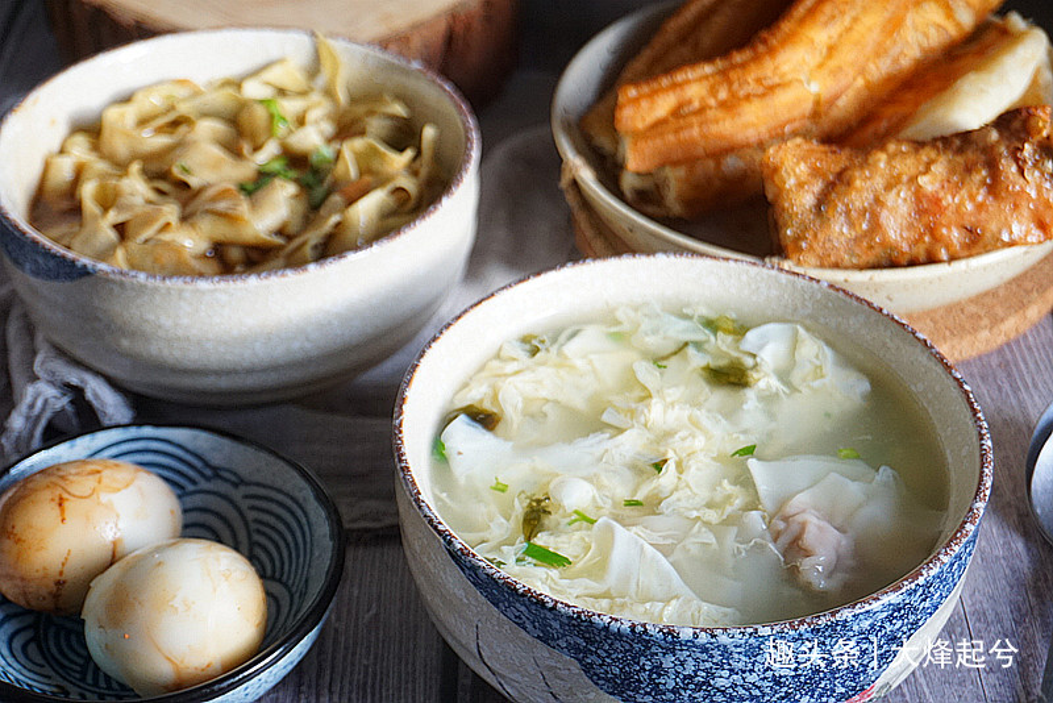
1. How much jaw opening does the marbled tea egg at [175, 615] require? I need it in metres. Digits only.
0.041
2. How long is the bowl rim at [703, 631], measured along its longest visible side? I need it in metres. Digits only.
0.153
3. Whats the length of the wonton soup
I need it in metres. Digits only.
0.150
